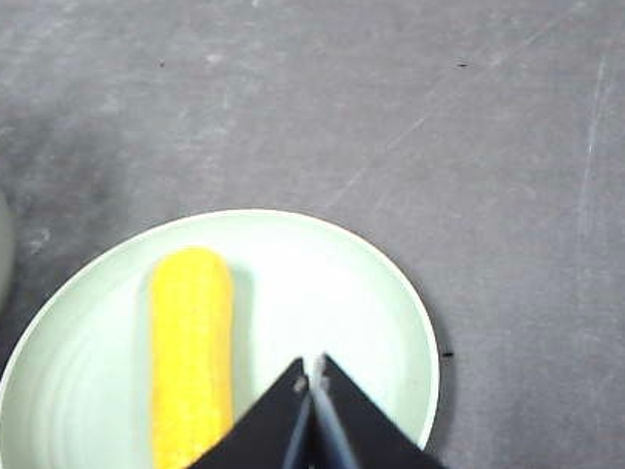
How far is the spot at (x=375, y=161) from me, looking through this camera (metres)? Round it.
~0.44 m
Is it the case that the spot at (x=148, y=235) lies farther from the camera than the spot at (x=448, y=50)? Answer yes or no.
No
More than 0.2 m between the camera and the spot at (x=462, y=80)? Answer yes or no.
Yes
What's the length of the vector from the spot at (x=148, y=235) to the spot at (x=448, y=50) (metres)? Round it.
~0.27 m
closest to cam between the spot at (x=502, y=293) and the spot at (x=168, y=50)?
The spot at (x=502, y=293)
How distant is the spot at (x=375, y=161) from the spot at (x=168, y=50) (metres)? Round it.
~0.21 m
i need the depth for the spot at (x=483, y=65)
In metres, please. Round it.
~0.50 m
